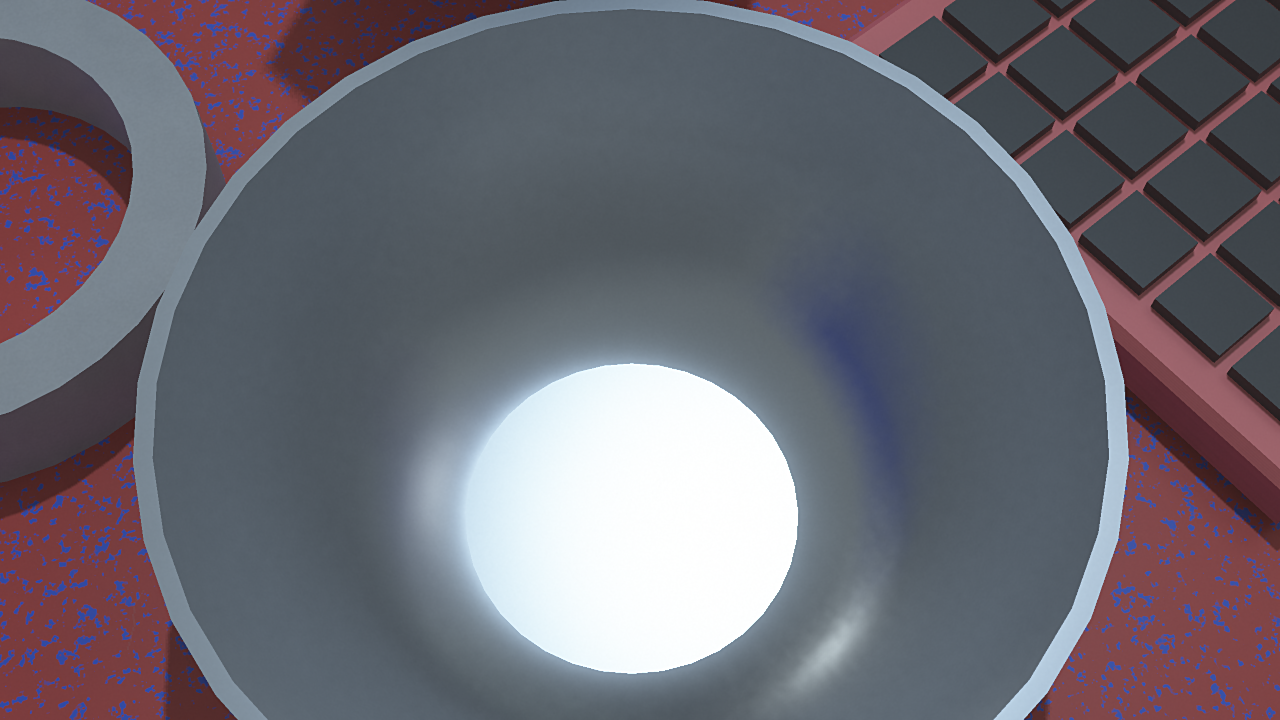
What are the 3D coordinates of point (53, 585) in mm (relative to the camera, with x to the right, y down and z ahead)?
(-109, 42, 296)

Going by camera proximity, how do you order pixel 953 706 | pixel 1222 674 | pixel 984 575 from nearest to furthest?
1. pixel 953 706
2. pixel 984 575
3. pixel 1222 674

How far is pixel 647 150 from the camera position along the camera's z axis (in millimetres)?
305

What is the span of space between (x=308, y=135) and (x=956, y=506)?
130 millimetres

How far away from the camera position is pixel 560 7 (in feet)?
0.936

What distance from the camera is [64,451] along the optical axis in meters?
0.305

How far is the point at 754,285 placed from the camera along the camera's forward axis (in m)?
0.311

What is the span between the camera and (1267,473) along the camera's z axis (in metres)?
0.294

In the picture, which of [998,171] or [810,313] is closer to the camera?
[998,171]

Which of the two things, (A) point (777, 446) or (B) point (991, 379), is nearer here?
(B) point (991, 379)

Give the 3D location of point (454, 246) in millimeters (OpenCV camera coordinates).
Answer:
(-35, -22, 305)

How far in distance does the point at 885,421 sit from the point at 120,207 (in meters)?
0.165

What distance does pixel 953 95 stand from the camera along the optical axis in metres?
0.331

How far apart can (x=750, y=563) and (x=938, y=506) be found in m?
0.036

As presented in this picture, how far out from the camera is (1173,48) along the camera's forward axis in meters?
0.333

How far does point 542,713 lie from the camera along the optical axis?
279mm

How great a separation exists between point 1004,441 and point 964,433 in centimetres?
1.0
